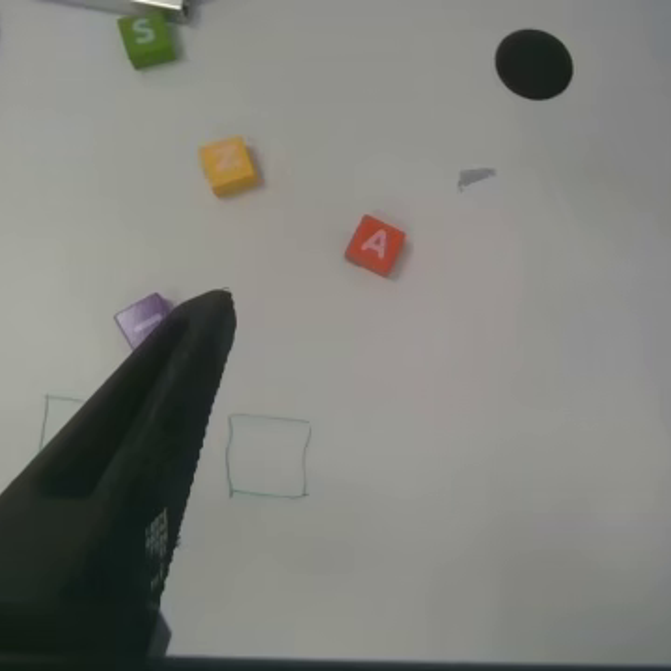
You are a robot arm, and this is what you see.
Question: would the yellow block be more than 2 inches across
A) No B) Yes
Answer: A

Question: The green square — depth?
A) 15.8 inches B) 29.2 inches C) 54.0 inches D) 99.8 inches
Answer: A

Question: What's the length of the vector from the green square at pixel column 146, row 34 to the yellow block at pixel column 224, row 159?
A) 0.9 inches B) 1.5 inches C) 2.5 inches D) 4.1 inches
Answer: D

